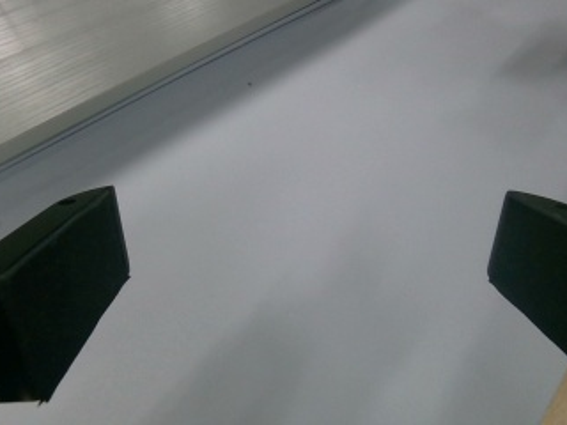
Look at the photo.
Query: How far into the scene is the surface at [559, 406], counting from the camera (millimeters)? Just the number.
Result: 135
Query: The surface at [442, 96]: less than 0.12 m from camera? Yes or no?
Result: no
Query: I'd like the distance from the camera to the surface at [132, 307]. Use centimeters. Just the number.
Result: 15.1
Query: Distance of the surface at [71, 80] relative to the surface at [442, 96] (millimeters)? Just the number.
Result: 217
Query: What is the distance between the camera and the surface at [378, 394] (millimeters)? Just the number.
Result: 135
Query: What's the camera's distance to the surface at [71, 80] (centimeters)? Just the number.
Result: 21.0
